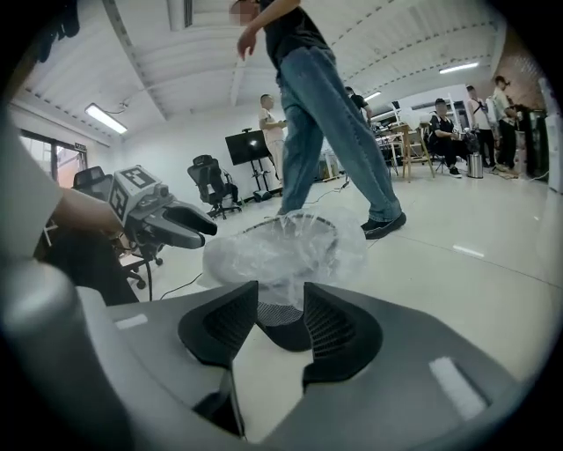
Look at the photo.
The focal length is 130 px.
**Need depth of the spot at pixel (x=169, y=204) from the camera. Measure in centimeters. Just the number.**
20.0

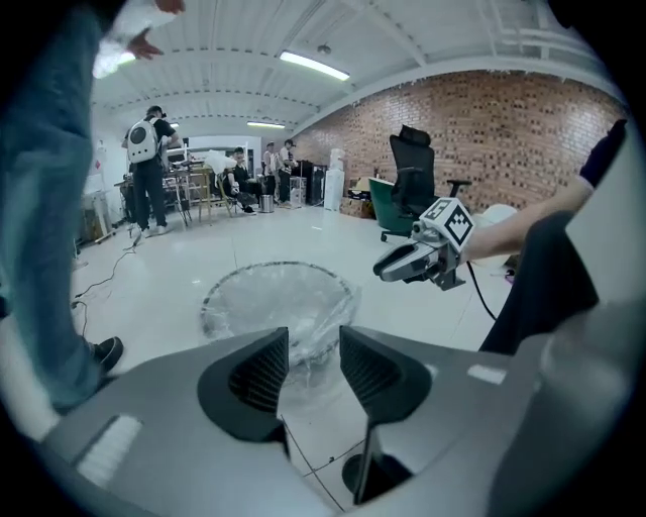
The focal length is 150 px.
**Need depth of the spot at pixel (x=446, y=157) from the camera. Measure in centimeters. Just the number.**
143.5

